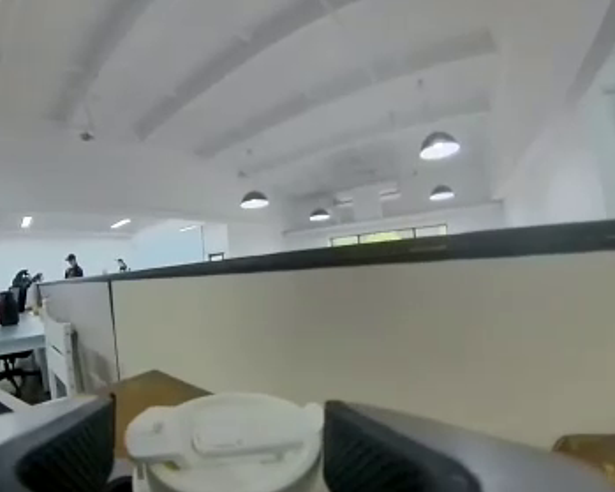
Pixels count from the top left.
From the camera, how far is the spot at pixel (x=411, y=205)?
642 cm
How far from the camera would you say the spot at pixel (x=134, y=260) is?
519 cm
If I'm looking through this camera, how far away is the spot at pixel (x=201, y=314)?
52 cm
is the spot at pixel (x=367, y=161) further away than 1000 cm from cam
no
